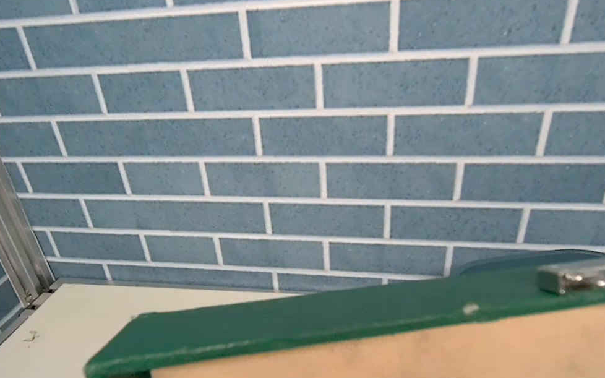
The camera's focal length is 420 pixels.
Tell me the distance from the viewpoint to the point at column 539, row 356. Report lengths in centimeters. 9.2 centimeters
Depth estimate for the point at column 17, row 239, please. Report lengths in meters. 0.490 meters
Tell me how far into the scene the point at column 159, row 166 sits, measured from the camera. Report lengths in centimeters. 43.5 centimeters
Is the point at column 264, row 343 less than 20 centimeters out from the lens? yes
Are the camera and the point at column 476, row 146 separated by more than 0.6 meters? no
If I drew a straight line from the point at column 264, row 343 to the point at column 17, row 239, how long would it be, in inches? 20.7 inches
